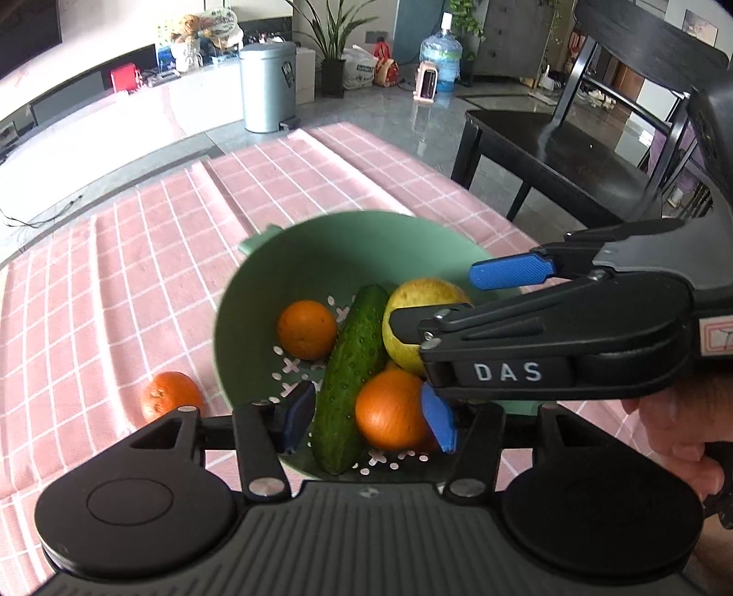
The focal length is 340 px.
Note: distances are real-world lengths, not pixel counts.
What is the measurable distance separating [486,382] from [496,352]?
13 millimetres

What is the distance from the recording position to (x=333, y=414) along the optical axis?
19.8cm

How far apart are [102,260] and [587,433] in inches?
17.41

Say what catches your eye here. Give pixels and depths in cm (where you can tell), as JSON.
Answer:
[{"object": "green colander bowl", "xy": [320, 256], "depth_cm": 26.1}, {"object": "big yellow-green fruit", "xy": [421, 301]}, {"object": "black chair", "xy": [573, 151], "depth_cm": 55.0}, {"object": "cucumber", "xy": [352, 366], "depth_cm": 21.8}]

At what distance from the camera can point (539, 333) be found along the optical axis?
8.7 centimetres

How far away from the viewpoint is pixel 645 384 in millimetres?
60

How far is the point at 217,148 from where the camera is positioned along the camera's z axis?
1248 millimetres

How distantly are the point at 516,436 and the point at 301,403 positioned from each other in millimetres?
74

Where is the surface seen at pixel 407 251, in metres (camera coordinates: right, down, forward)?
(0.032, -0.044, 0.269)

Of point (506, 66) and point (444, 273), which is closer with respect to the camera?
point (444, 273)

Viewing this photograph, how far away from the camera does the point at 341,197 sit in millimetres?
395

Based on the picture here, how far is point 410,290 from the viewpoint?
212 millimetres

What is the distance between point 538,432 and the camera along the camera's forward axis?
0.270 ft

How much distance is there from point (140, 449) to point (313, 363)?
0.199 m

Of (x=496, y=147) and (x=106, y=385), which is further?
(x=496, y=147)

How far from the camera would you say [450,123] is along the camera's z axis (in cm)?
163.2

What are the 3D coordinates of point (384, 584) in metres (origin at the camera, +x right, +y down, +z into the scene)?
(0.002, 0.040, 0.037)

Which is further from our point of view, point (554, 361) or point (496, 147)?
point (496, 147)
